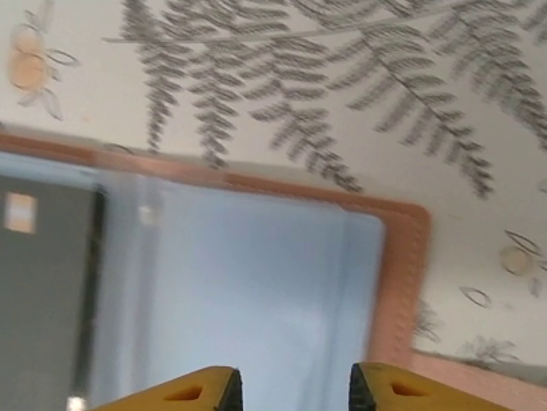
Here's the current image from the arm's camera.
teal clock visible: no
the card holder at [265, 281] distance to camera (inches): 6.2
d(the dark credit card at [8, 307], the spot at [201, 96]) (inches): 3.5
